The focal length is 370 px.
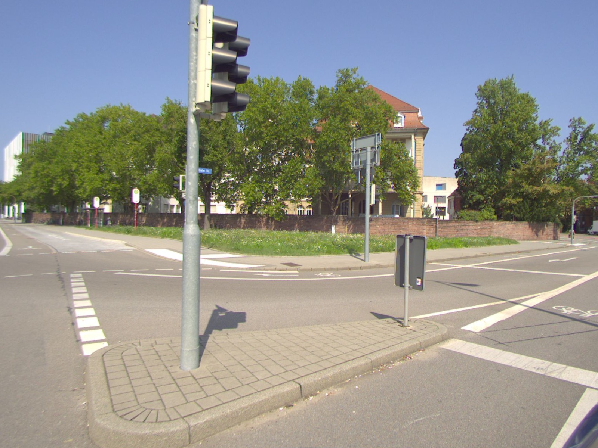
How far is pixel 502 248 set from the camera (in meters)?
25.5

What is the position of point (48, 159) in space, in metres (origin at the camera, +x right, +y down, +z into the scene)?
(-38.92, -9.66, 58.76)

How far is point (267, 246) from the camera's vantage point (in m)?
17.3

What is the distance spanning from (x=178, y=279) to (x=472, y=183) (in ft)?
231

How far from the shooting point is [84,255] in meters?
13.9

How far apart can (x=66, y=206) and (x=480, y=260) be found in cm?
7856

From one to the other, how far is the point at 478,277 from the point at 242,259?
8337 millimetres

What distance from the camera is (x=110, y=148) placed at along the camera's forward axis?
48429 millimetres

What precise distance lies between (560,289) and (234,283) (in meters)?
8.09

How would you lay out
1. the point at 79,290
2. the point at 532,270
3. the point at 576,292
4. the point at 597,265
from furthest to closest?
the point at 597,265, the point at 532,270, the point at 576,292, the point at 79,290

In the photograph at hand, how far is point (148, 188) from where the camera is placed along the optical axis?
182 ft

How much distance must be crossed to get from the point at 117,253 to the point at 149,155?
43.3 meters

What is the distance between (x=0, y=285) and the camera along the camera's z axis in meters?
8.20

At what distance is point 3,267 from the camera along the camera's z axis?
424 inches

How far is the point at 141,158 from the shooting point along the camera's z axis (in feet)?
162

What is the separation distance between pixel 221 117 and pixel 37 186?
7075cm

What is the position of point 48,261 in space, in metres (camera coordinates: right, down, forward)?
(-7.84, 1.15, 11.92)

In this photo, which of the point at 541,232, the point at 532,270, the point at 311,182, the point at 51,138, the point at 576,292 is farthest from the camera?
the point at 51,138

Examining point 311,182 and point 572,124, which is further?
point 572,124

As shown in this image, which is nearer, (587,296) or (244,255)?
(587,296)

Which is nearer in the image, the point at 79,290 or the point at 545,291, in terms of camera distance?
the point at 79,290

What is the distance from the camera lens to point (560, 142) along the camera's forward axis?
4641 cm

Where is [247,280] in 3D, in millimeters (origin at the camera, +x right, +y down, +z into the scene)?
(-1327, 1436, 9795)
